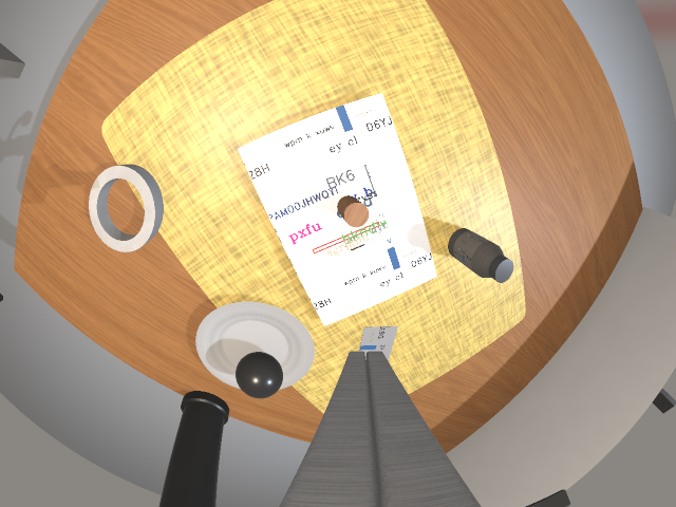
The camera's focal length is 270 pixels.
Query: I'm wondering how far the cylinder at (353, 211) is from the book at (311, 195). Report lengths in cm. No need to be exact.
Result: 6
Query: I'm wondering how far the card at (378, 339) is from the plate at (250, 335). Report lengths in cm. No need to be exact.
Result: 19
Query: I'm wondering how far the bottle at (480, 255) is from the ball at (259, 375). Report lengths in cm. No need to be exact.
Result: 31
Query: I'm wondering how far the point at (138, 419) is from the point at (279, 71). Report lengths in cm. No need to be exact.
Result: 254
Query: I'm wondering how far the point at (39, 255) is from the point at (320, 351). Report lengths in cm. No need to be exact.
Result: 50
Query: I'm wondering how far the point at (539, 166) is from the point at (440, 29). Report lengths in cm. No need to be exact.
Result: 26
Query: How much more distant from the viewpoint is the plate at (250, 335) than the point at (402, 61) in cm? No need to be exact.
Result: 9
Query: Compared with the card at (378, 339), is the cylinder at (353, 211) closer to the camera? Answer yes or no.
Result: yes
